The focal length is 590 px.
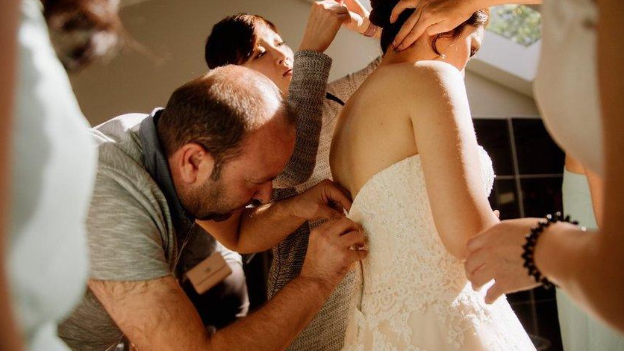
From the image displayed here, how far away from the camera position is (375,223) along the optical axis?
4.04ft

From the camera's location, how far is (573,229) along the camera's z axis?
0.67 m

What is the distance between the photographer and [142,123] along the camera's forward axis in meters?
1.34

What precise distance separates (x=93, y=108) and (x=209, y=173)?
4.01 meters

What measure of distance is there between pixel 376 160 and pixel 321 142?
702mm

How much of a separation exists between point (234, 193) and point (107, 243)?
32 centimetres

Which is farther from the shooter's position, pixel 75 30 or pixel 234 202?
pixel 234 202

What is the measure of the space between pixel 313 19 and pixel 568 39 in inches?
44.1

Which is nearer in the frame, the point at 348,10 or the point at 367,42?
the point at 348,10

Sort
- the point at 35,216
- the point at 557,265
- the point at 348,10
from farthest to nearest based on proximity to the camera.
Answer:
the point at 348,10 → the point at 557,265 → the point at 35,216

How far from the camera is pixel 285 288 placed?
1.25 meters

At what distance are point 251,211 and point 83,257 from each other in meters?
1.22

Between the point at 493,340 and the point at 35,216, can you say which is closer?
the point at 35,216

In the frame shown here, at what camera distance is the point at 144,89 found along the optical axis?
5.06 meters

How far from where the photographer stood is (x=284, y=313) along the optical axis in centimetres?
121

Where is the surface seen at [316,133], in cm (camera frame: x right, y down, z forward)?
(1, -11, 157)

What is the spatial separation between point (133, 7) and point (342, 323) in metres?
4.04

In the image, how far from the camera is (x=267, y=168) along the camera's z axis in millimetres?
1294

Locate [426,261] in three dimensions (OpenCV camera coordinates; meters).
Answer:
(0.22, 0.17, 1.14)

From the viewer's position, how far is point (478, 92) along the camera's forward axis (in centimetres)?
621

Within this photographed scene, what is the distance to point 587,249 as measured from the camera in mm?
567

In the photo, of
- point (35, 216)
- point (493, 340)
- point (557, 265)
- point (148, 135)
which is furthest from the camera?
point (148, 135)

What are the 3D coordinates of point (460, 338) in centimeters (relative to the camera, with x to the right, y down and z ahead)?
(27, 30, 107)
